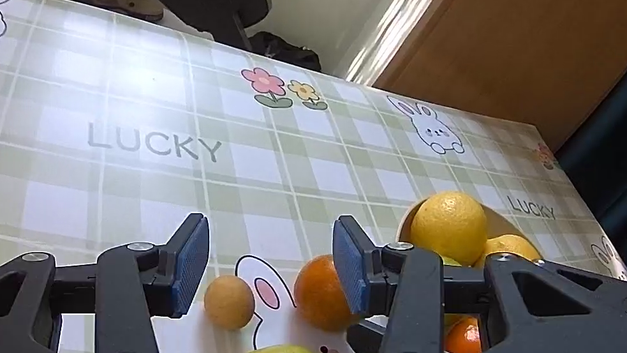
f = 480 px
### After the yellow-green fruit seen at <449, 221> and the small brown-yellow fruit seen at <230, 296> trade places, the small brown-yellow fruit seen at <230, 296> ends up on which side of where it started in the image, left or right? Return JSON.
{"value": "right"}

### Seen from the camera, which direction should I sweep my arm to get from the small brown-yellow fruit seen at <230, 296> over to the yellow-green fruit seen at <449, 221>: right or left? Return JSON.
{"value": "right"}

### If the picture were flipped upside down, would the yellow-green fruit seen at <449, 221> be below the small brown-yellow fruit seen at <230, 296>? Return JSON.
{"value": "yes"}

